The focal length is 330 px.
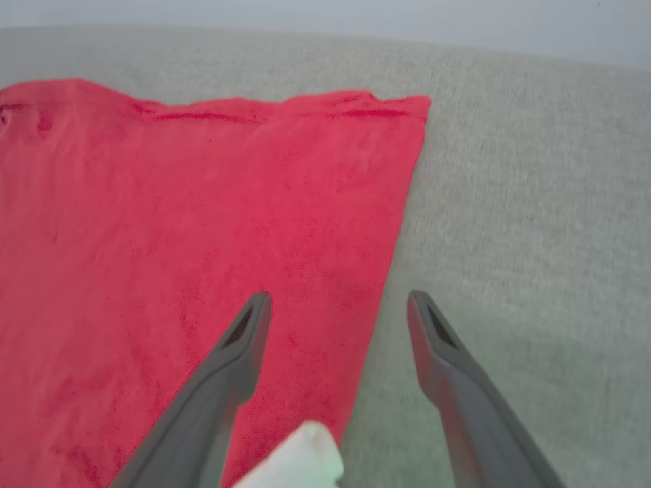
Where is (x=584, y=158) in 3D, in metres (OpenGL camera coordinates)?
(0.155, 0.051, -0.196)

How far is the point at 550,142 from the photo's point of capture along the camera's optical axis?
20.3 cm

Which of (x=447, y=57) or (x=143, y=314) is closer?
(x=143, y=314)

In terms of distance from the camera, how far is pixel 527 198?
0.619 ft

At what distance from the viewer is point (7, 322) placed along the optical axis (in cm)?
20.6

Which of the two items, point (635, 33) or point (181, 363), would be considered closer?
point (181, 363)

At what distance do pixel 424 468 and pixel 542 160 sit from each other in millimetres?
180

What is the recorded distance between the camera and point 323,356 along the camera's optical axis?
0.167m

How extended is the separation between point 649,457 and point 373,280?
0.466 feet

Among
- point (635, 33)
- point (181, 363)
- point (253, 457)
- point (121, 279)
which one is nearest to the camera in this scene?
point (253, 457)

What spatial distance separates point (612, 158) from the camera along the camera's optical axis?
195mm

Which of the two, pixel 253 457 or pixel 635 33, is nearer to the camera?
pixel 253 457

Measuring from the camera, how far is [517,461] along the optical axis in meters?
0.057

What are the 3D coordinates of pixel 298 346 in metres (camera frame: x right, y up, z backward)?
(-0.014, -0.052, -0.170)

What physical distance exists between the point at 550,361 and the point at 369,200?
12.1 centimetres

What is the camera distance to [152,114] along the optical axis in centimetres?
25.7

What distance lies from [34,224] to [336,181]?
21.5 centimetres

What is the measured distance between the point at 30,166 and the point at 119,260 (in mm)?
128

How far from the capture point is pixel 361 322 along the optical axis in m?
0.171

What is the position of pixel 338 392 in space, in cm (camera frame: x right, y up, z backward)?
(0.6, -7.1, -16.0)

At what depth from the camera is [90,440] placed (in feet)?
0.556

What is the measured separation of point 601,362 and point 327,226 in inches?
5.91

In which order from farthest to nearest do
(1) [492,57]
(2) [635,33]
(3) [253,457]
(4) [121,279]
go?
(2) [635,33] > (1) [492,57] > (4) [121,279] > (3) [253,457]
